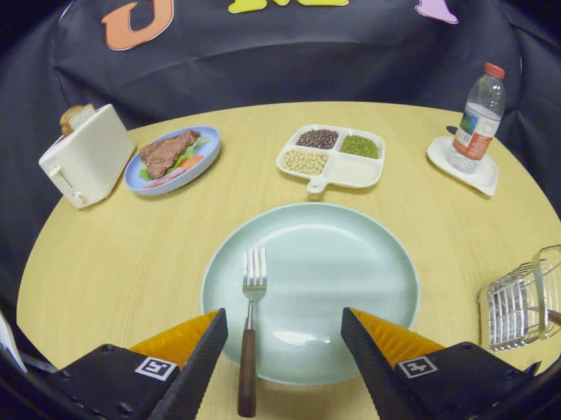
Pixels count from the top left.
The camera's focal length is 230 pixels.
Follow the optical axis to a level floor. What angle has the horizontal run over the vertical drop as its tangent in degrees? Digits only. 41
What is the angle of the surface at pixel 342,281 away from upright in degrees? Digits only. 87
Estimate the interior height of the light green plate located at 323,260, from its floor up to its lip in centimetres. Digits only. 2.1
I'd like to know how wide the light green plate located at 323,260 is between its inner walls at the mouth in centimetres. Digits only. 18.9
